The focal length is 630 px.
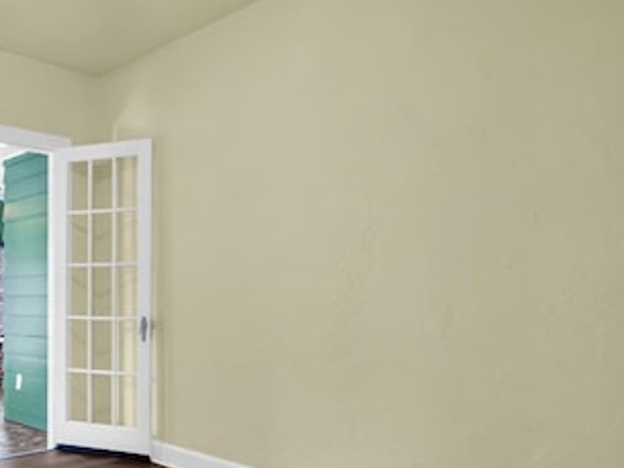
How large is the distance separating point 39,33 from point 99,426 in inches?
101

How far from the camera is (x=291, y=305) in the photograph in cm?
332

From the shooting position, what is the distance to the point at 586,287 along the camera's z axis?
2.50 meters

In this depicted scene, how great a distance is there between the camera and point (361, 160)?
3118 mm

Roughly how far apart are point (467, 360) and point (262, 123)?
1.66 meters

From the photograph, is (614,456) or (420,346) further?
(420,346)

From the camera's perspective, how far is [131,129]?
4262 millimetres

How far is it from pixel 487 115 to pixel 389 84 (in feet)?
1.62

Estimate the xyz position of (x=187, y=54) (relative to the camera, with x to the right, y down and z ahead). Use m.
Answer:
(-0.80, -1.13, 3.96)

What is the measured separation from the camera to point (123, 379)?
4087 millimetres

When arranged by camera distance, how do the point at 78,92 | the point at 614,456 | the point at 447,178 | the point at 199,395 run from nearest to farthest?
the point at 614,456 → the point at 447,178 → the point at 199,395 → the point at 78,92

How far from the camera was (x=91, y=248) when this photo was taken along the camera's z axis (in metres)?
4.20

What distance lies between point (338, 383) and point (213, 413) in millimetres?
932

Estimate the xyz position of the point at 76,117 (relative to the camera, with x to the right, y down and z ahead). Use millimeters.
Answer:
(-1688, -844, 4344)

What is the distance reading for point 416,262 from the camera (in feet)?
9.54

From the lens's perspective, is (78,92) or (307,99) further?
(78,92)

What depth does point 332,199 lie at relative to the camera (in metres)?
3.21

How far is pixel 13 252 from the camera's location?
17.4 feet

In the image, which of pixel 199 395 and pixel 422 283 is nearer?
pixel 422 283

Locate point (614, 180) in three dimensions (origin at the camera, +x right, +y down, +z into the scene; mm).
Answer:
(1021, -174, 2471)

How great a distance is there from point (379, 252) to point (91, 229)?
2.19m

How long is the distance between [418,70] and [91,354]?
9.06 feet

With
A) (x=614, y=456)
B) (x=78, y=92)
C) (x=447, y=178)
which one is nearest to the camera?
(x=614, y=456)
